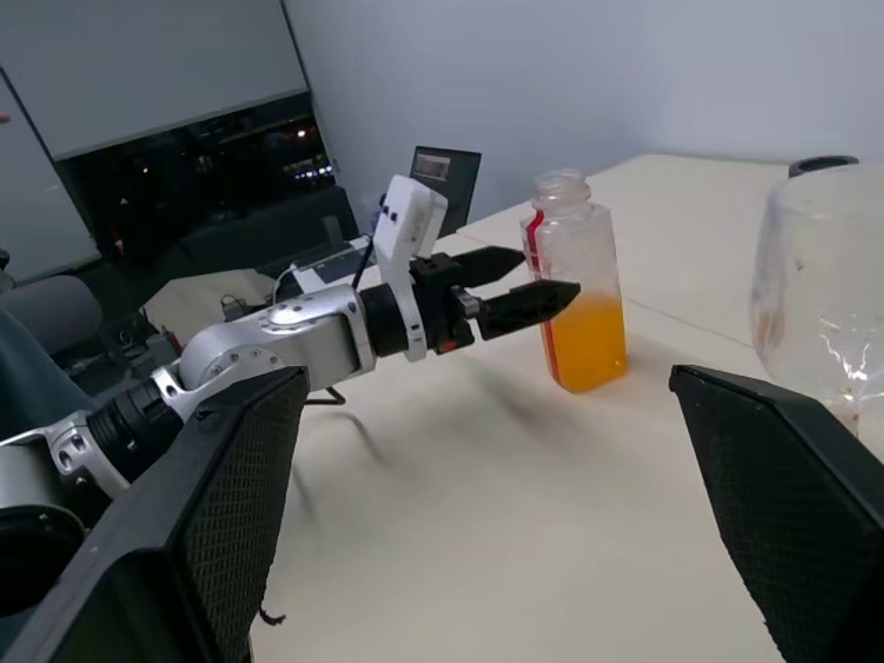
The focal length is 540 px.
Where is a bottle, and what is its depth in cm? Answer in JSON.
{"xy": [569, 235], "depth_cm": 35.5}
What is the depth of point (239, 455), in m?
0.072
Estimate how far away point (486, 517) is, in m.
0.330
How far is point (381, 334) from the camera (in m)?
0.338
